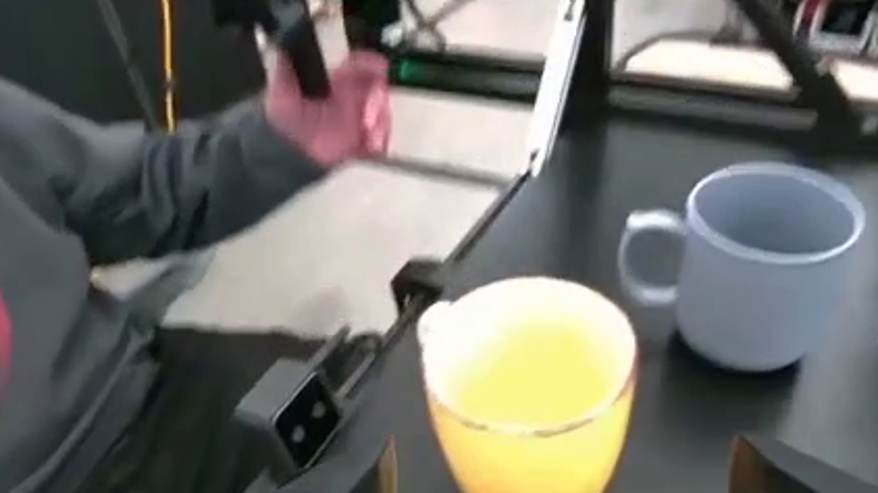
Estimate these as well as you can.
The left/right displacement of the blue-grey mug relative to the tool tip is 14.2 centimetres right.
Right now, the white handle at (652, 294) is 30.3 centimetres from the gripper tips.
The blue-grey mug lies ahead of the gripper tips, along the gripper axis, by 28.1 centimetres.
